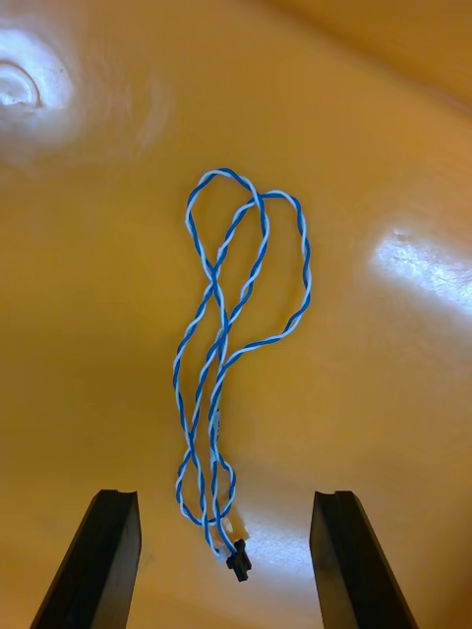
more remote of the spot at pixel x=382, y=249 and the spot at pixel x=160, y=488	the spot at pixel x=160, y=488
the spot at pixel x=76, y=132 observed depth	119 millimetres
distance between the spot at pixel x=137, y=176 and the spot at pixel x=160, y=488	116 millimetres
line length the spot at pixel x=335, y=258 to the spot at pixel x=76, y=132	92 millimetres
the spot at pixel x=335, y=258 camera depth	129 millimetres
